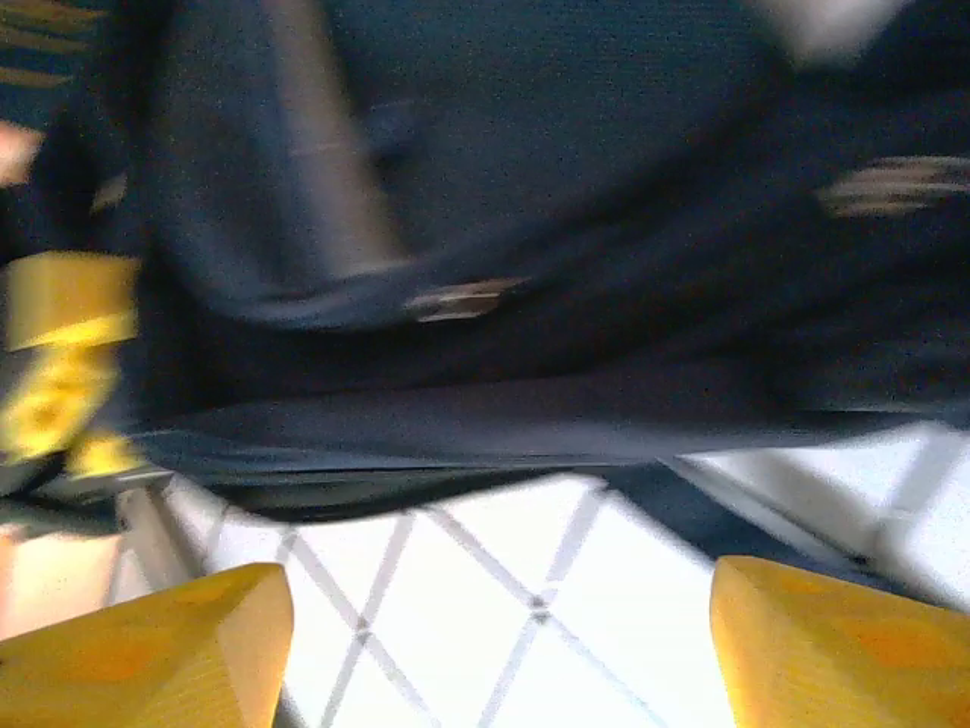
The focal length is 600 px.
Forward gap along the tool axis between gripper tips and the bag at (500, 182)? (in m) 0.078 m
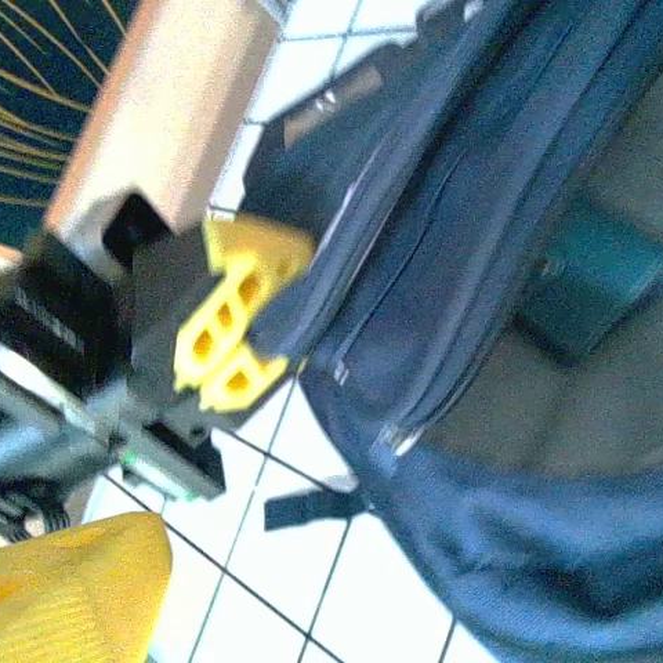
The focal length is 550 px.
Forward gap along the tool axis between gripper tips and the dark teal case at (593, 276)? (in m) 0.174 m
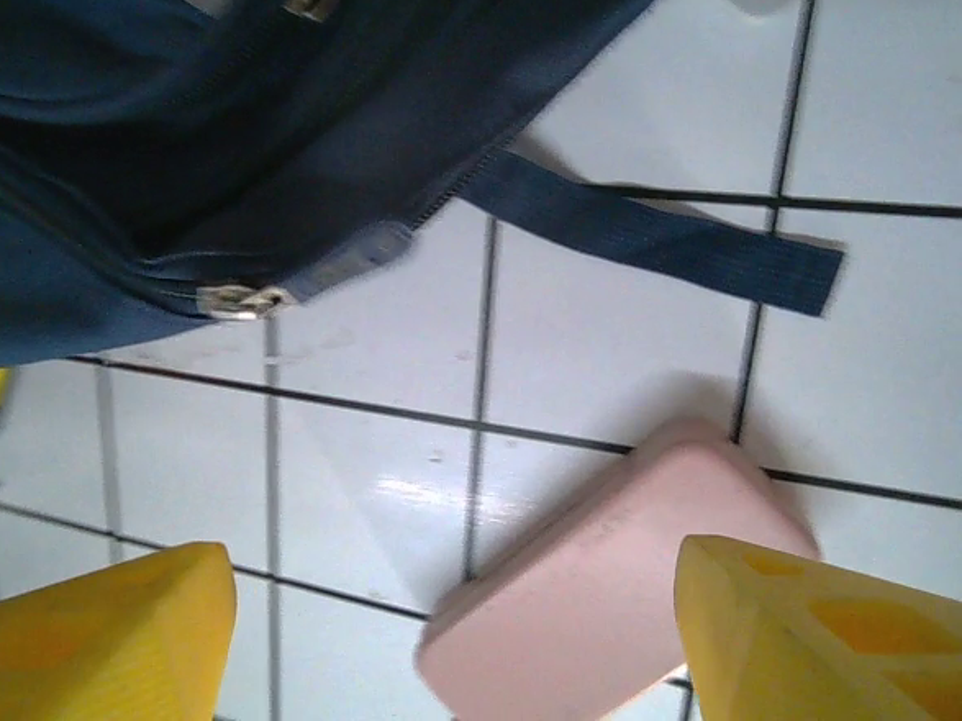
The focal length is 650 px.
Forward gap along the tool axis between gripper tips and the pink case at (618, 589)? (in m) 0.106 m
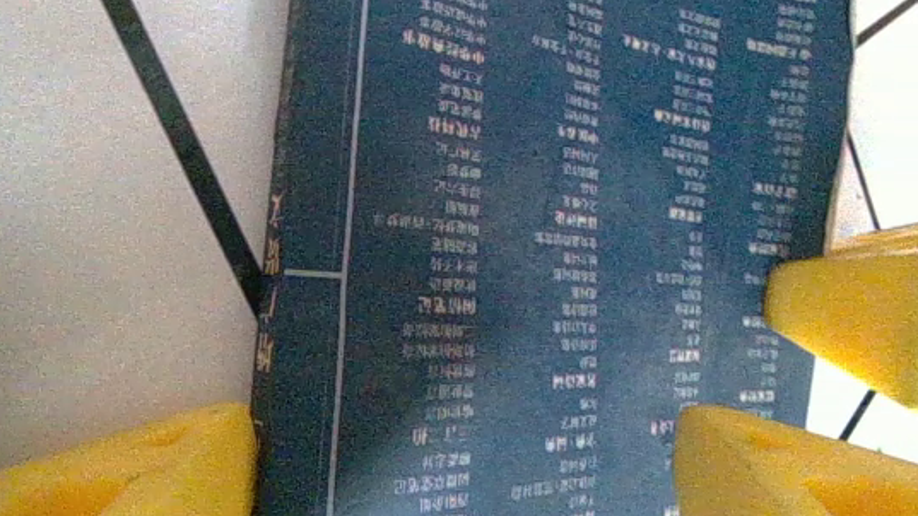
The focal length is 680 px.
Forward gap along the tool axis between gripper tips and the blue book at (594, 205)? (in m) 0.051 m
